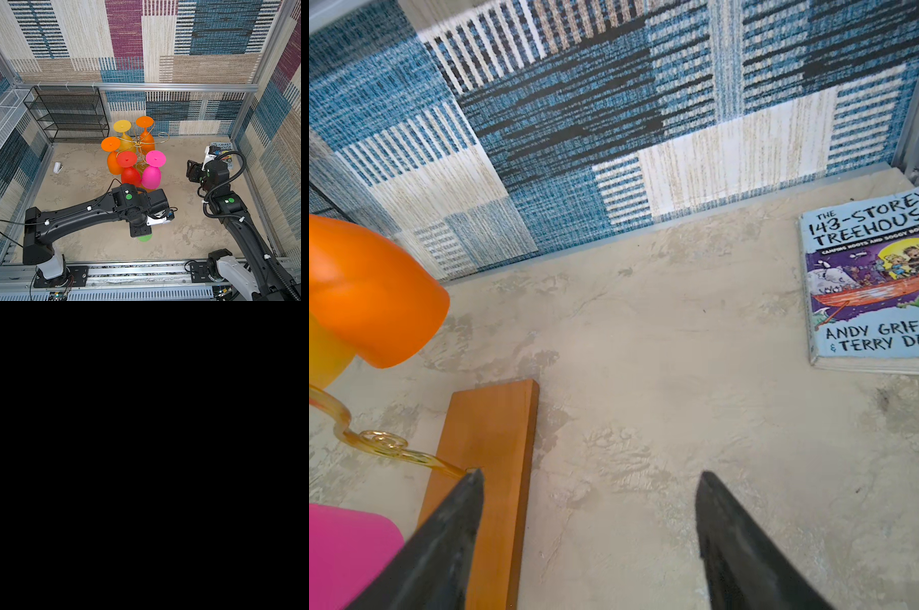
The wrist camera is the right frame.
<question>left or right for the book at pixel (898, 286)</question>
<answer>right</answer>
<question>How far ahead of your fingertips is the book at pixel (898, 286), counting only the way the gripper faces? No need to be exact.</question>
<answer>24 cm</answer>
